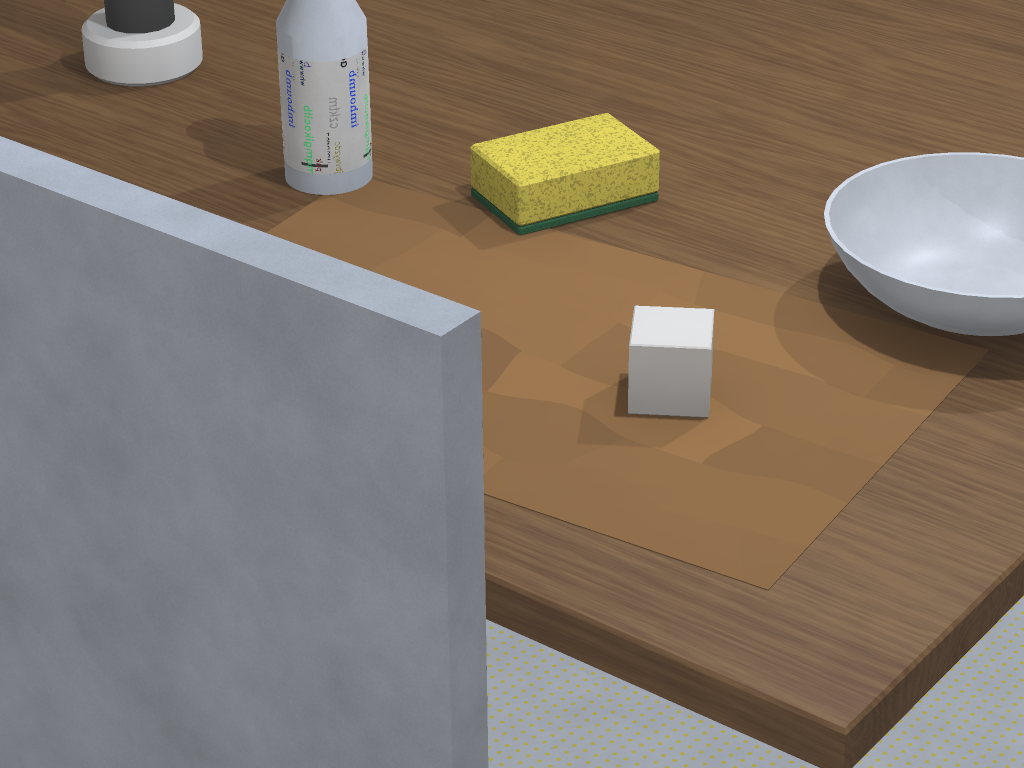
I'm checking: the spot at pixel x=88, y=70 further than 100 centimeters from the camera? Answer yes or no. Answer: Yes.
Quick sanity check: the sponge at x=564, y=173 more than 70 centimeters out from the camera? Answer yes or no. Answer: Yes.
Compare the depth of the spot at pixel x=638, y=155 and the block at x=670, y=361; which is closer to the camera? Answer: block at x=670, y=361
